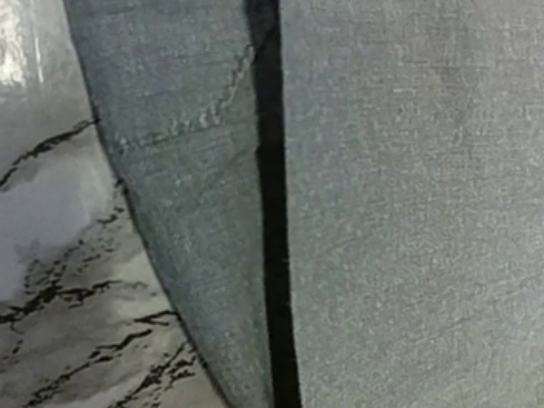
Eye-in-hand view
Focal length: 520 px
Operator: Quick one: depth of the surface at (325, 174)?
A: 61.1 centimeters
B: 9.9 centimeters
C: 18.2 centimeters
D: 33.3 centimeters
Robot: B
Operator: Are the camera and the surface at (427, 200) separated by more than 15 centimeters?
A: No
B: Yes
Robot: A
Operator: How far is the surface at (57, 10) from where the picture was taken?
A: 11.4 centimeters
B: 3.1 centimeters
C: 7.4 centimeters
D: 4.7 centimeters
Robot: C
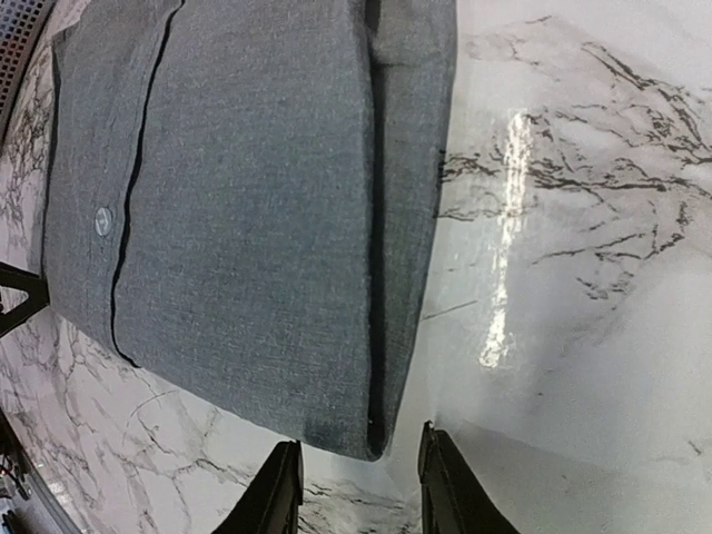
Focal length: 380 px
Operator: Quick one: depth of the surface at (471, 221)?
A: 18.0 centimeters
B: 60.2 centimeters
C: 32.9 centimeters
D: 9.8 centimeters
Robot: D
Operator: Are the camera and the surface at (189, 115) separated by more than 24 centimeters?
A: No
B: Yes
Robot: A
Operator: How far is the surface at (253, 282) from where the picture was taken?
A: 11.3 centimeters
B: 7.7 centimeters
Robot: A
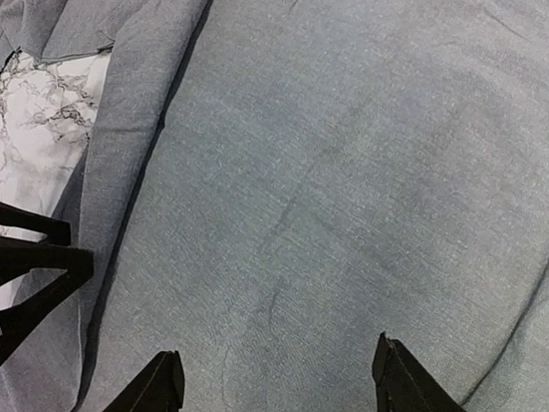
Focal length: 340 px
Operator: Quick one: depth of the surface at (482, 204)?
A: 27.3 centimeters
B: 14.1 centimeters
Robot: B
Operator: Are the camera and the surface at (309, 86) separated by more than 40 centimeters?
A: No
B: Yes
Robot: A
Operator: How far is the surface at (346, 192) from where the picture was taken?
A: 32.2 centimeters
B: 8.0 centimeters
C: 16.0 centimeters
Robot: C
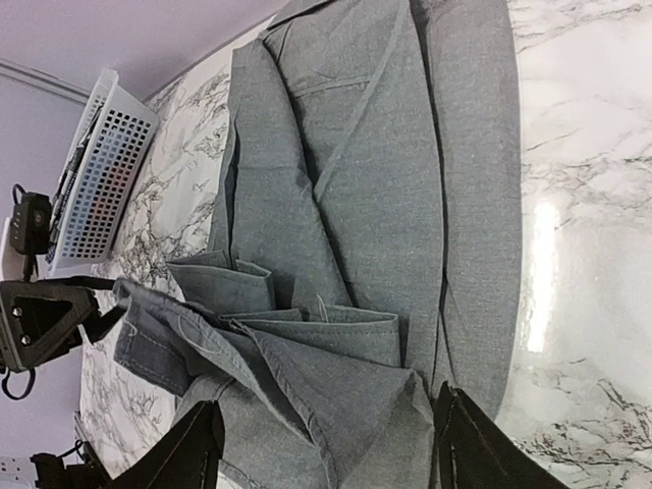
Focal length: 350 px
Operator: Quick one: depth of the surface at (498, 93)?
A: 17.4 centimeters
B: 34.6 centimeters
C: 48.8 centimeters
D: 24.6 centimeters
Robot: A
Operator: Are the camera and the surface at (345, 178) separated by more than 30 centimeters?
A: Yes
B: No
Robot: B
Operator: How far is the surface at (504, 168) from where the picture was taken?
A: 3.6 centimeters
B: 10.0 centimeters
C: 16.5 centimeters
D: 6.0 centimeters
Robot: C
